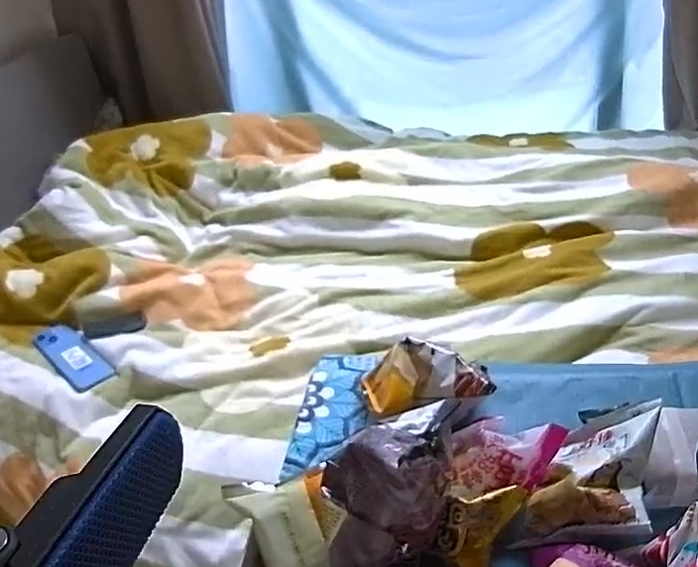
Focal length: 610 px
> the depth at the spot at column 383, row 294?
I'd say 104 cm.
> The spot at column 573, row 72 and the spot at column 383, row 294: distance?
approx 96 cm
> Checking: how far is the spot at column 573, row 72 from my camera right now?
About 154 cm from the camera.
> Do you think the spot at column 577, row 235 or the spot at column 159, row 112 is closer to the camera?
I'd say the spot at column 577, row 235.
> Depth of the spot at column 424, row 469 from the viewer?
The depth is 37 cm.
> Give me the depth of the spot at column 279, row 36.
I'd say 163 cm.
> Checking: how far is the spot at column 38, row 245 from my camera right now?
109 cm.
